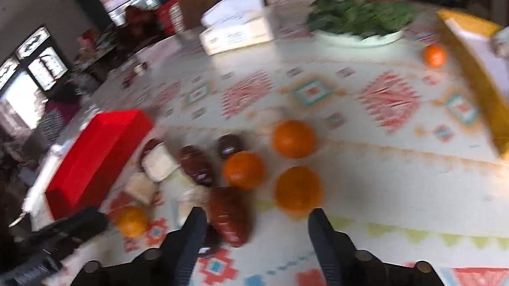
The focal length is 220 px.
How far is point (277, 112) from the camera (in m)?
0.217
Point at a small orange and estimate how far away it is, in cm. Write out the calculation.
Pixel: (244, 170)
Endpoints: (224, 163), (264, 176)
Span in the image = sqrt((264 - 224)^2 + (176 - 163)^2) = 42 px
True span: about 3.5 cm
Depth = focal length * true span / span in the image = 220 * 3.5 / 42 = 18.3 cm
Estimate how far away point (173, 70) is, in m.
0.465
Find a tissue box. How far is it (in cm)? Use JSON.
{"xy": [252, 28], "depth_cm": 35.8}
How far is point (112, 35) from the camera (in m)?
2.701
